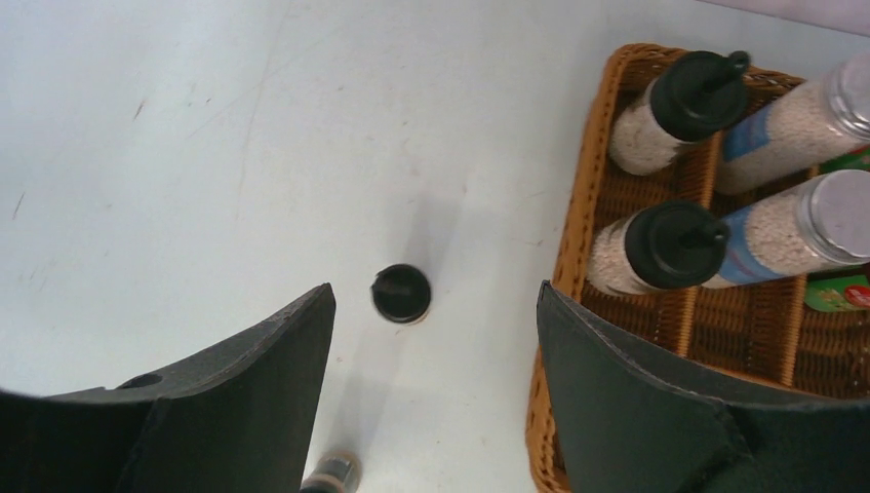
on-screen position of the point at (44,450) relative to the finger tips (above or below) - Below.
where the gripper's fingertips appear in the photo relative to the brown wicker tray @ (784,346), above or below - Above.
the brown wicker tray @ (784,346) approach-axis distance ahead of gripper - 7.5 centimetres.
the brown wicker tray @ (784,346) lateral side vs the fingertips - Right.
